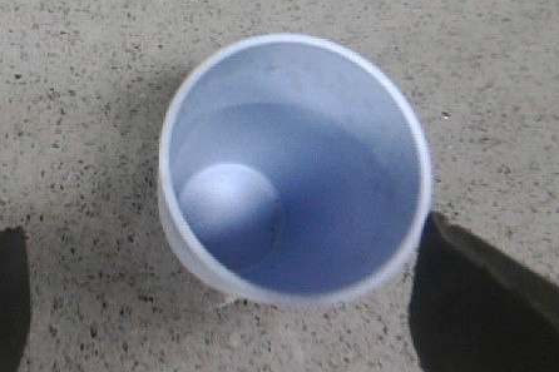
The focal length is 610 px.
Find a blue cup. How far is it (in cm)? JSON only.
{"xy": [297, 165], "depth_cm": 25.1}
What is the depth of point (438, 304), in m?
0.099
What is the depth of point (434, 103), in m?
0.307
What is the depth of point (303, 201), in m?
0.255
